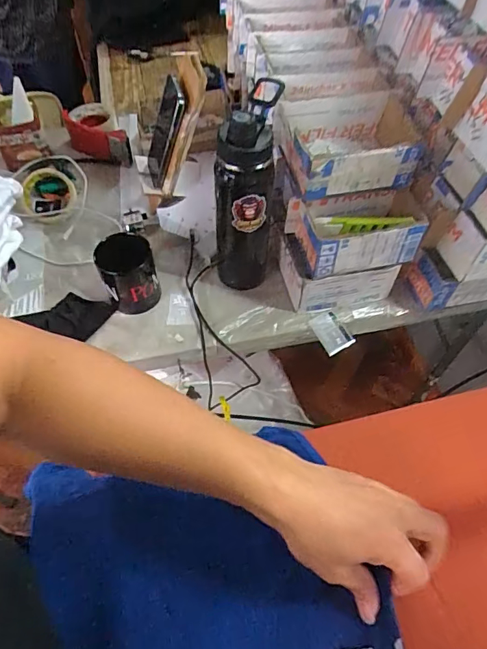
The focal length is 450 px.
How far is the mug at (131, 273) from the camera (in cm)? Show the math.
Opposite edges: (112, 234), (147, 311)
Real size ≈ 12.7 cm
Apparent size = √((147 − 112)² + (311 − 234)²) = 85 px
Depth = focal length × real size ÷ apparent size = 450 × 12.7 ÷ 85 = 67.2 cm
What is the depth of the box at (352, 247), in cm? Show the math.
Opposite edges: (292, 246), (427, 222)
Real size ≈ 19.2 cm
Apparent size = √((427 − 292)² + (246 − 222)²) = 137 px
Depth = focal length × real size ÷ apparent size = 450 × 19.2 ÷ 137 = 63.1 cm
